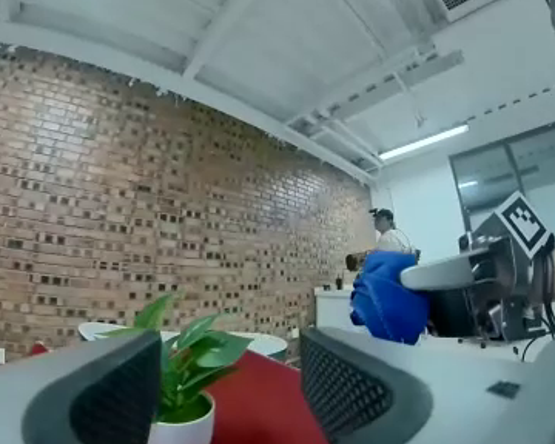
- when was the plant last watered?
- can't tell from the photo
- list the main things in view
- gripper jaws, potted plant, red surface, blue bundle, person in a cap, brick wall, ceiling light, square black-and-white marker
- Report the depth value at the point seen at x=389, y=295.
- approx. 0.9 feet
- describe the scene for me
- It's a wide-angle indoor view with a patterned brick wall on the left and a white ceiling with exposed beams. A leafy plant in a white pot sits between the two dark gripper jaws, with a red surface behind it. Further back on the right, a person in a cap stands near a bright blue bundle and some equipment carrying a black-and-white square marker.
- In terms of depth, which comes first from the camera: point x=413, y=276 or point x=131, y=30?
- point x=413, y=276
